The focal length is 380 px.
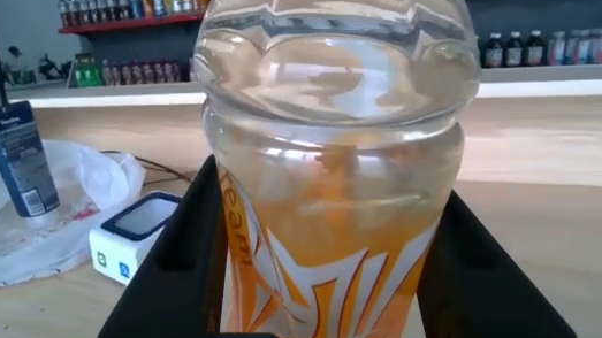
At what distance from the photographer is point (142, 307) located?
2.76 inches

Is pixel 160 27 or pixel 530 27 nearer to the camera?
pixel 530 27

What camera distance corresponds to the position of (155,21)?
2.042 meters

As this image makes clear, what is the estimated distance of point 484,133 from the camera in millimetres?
562

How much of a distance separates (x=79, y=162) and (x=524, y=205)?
2.307 feet

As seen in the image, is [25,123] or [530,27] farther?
[530,27]

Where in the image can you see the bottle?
[330, 194]

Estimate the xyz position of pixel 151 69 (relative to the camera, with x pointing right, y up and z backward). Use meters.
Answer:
(-0.890, 0.593, -2.211)

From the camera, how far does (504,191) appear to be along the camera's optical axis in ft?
1.886

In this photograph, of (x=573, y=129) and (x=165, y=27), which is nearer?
(x=573, y=129)

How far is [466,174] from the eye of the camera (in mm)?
600

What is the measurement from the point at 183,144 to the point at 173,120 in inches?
2.09

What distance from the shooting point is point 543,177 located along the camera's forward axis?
557mm

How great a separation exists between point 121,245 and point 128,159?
0.299m

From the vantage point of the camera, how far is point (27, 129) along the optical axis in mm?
552

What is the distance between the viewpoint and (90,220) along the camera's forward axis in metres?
0.514

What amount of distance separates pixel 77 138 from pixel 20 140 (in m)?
0.355

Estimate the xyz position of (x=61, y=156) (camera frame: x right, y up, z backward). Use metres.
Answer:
(-0.400, 0.020, -0.613)
